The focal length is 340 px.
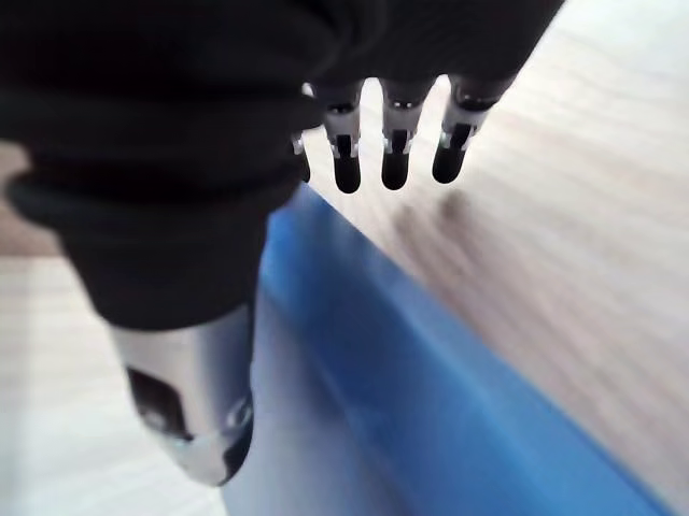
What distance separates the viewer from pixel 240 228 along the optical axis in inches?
2.42

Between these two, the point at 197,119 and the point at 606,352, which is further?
the point at 606,352

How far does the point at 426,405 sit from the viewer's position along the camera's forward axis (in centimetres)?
9.7

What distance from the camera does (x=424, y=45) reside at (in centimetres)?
7.0

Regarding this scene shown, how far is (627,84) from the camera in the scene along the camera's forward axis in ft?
0.415

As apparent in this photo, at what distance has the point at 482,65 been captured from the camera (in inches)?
3.09

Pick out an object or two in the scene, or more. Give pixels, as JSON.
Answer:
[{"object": "shelf", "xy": [560, 216]}]

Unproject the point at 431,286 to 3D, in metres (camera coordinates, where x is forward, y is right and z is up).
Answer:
(0.157, 0.048, -0.006)

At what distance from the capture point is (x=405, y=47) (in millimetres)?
71

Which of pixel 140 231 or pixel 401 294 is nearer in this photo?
pixel 140 231

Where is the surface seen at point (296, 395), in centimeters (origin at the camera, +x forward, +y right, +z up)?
(12.1, -1.1, -4.3)

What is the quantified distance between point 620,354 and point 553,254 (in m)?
0.040

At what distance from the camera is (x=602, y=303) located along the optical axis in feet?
0.377

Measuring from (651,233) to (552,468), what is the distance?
8.4 cm

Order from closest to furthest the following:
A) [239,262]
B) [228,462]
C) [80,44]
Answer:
[80,44]
[239,262]
[228,462]

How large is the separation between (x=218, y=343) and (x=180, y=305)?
0.045ft

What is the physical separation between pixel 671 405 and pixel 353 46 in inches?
5.05

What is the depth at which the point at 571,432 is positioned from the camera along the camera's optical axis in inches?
3.71
